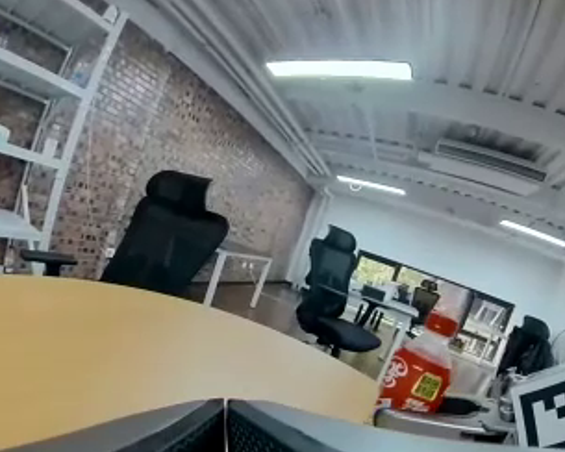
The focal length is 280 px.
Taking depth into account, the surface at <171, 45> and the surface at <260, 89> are 110.0 centimeters apart.
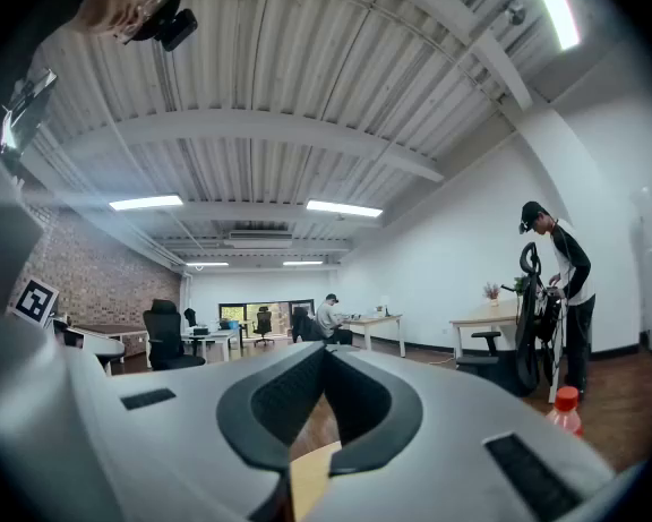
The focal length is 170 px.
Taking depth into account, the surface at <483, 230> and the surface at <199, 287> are 657.5 centimeters apart.
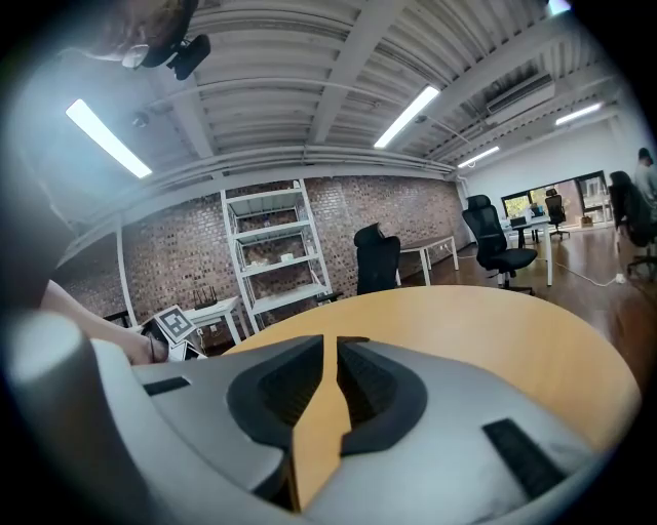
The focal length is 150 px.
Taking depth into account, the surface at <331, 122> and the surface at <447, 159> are 398.7 centimeters apart.
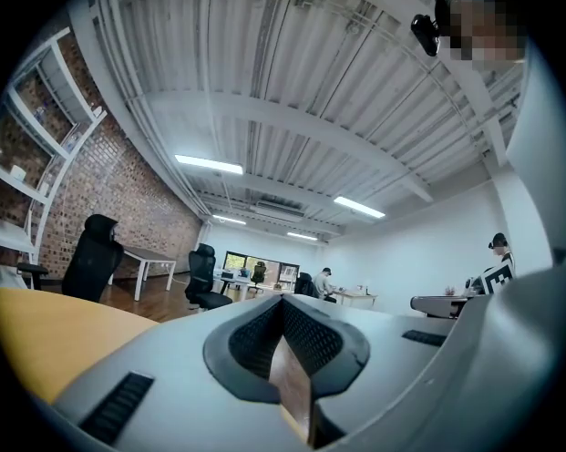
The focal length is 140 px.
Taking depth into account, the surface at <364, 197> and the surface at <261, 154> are 246.8 centimeters apart.
